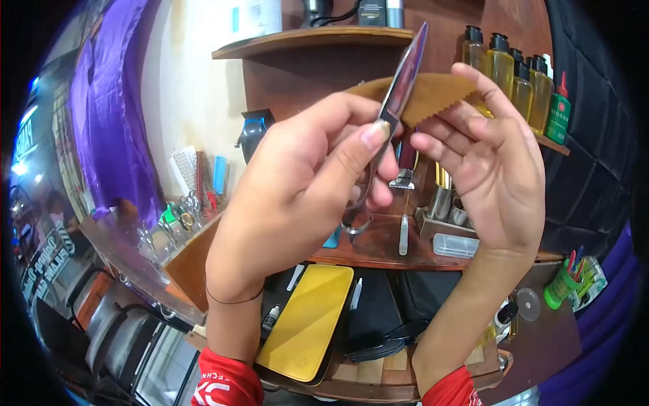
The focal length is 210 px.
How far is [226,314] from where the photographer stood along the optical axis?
14.0 cm

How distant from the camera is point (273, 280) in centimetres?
38.6

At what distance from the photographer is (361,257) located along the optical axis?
11.74 inches

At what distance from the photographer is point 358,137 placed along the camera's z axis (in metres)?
0.107

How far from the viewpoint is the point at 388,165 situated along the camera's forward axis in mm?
119

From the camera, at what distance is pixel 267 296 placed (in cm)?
35.5

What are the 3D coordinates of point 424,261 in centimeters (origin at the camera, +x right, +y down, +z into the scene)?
(14.2, 7.9, 28.1)

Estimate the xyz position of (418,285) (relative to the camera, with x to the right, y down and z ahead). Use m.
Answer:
(0.157, 0.134, 0.324)

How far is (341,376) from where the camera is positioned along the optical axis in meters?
0.238

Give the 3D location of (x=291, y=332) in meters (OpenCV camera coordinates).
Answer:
(-0.055, 0.181, 0.261)

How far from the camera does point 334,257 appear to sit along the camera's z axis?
303 millimetres

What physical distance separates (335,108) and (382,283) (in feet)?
1.093

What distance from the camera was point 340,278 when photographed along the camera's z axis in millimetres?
340
